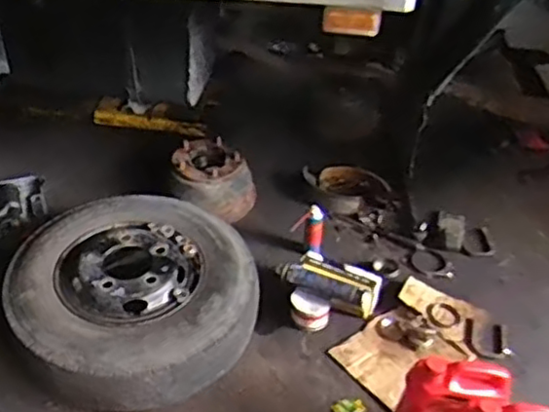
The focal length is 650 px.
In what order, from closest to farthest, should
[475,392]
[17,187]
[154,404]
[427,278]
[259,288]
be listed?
[475,392] < [154,404] < [259,288] < [427,278] < [17,187]

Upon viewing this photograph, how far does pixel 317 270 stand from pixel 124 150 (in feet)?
3.47

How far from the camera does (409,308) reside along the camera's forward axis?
6.782 feet

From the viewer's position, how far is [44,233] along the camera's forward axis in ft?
6.48

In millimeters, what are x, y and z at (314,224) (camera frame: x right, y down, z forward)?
(118, 63, 2177)

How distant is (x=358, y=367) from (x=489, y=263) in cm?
51.4

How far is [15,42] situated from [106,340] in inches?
52.26

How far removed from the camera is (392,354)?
6.381 ft

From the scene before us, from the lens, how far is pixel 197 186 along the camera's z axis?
2340mm

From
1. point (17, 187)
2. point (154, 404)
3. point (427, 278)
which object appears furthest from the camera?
point (17, 187)

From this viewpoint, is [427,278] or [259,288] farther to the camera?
[427,278]

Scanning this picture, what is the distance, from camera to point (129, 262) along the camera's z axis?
1862 millimetres

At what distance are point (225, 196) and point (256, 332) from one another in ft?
1.94

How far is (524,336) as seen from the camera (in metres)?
1.90

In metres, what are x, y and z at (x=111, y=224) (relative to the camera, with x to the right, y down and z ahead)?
(-0.520, 0.060, 1.987)

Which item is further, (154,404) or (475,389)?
(154,404)

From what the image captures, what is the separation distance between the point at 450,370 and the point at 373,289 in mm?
529

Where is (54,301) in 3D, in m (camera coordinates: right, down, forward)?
(-0.629, 0.274, 1.766)

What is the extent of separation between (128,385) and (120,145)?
124.1 centimetres

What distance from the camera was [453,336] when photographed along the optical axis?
6.287 feet

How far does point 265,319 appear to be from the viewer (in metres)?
1.96

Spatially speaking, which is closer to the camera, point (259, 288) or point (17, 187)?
point (259, 288)

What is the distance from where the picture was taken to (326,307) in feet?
6.51
